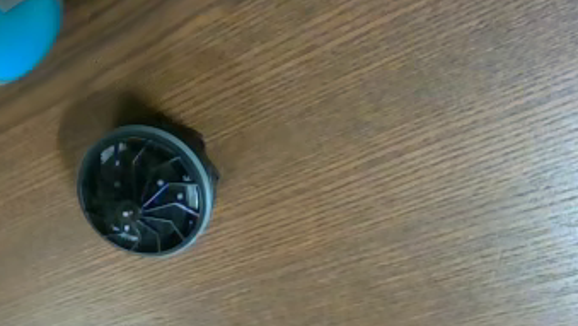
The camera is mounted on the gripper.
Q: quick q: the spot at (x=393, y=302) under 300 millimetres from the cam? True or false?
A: True
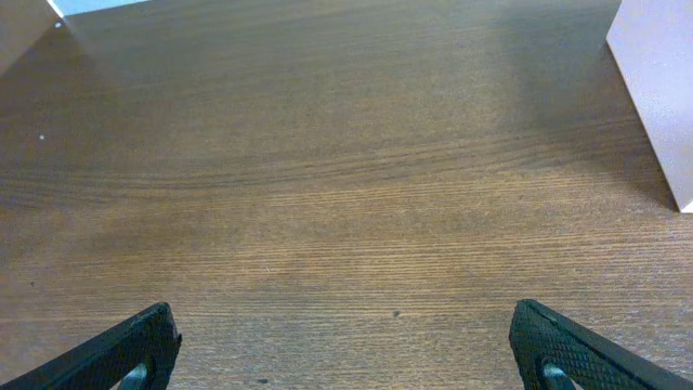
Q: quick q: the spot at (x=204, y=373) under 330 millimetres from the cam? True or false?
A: True
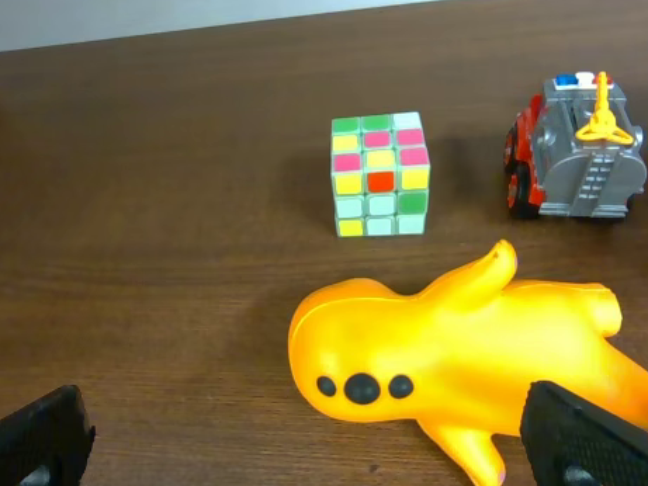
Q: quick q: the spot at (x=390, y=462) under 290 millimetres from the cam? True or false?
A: True
